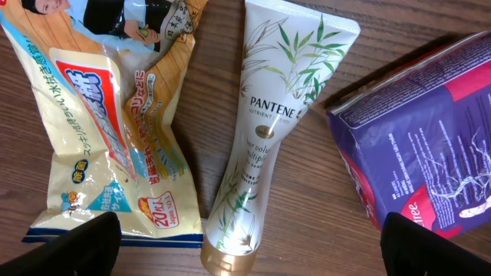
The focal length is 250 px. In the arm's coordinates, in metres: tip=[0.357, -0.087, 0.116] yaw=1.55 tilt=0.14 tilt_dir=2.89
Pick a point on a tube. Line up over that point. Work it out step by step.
Tube: pixel (299, 39)
Going straight down, the gripper lands at: (241, 150)
Offset right in the picture ~ 0.036 m
Offset up in the picture ~ 0.073 m
Picture right, in the arm's axes = (cos(yaw), sin(yaw)) = (cos(1.55), sin(1.55)) = (0.021, 1.000)
Picture up, in the arm's axes = (-sin(yaw), cos(yaw)) = (-1.000, 0.021)
Move = offset right * picture right + offset up * picture up = 0.036 * (0.021, 1.000) + 0.073 * (-1.000, 0.021) = (-0.072, 0.038) m
Goal = tip + move = (0.357, -0.087) + (-0.072, 0.038) = (0.285, -0.049) m
Distance to move = sqrt((-0.072)**2 + 0.038**2) = 0.081 m
Lined up before moving (within 0.02 m)? 0.081 >= 0.02, so no
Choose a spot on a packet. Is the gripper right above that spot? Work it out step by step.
Packet: pixel (410, 129)
Going straight down, the gripper lands at: (241, 150)
Offset right in the picture ~ 0.104 m
Offset up in the picture ~ 0.020 m
Picture right, in the arm's axes = (cos(yaw), sin(yaw)) = (cos(1.55), sin(1.55)) = (0.021, 1.000)
Picture up, in the arm's axes = (-sin(yaw), cos(yaw)) = (-1.000, 0.021)
Move = offset right * picture right + offset up * picture up = 0.104 * (0.021, 1.000) + 0.020 * (-1.000, 0.021) = (-0.018, 0.104) m
Goal = tip + move = (0.357, -0.087) + (-0.018, 0.104) = (0.339, 0.017) m
Distance to move = sqrt((-0.018)**2 + 0.104**2) = 0.106 m
Lined up (within 0.02 m)? 0.106 >= 0.02, so no
